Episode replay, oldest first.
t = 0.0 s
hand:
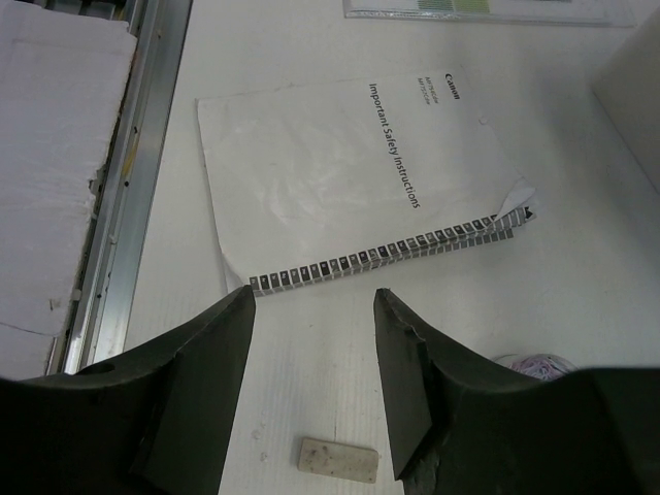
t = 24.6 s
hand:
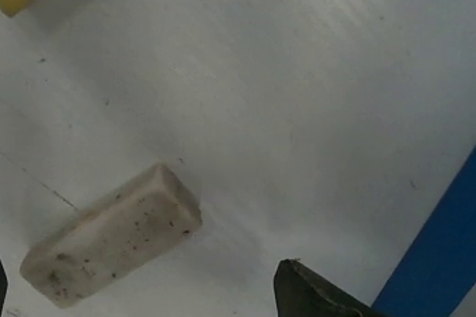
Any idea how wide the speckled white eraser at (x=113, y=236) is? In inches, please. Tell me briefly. I'd say 0.9 in.
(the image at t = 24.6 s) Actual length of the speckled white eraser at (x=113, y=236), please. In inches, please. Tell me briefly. That's around 2.2 in.
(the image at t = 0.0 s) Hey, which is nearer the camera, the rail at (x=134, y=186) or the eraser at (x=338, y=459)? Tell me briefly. It looks like the eraser is nearer.
